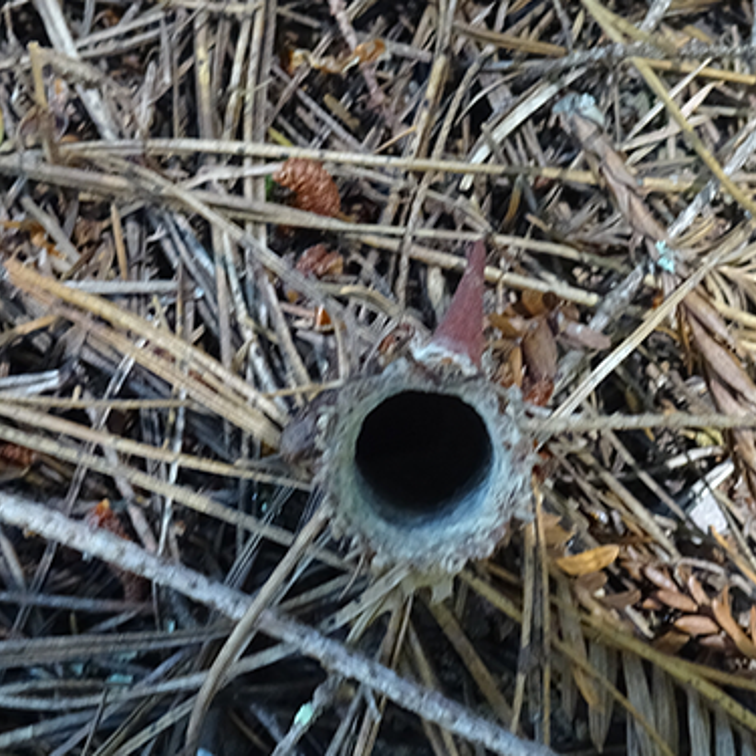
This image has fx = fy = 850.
How long is the reddish brown leaf fragment at (x=466, y=309)?
Answer:
0.4 in or so.
Planning a pinch grasp on the dark hole: how wide is it?
Answer:
Something like 0.5 in.
What is the direct line distance between the dark hole at (x=422, y=452) and the reddish brown leaf fragment at (x=466, y=309)?
Answer:
About 0.9 in.
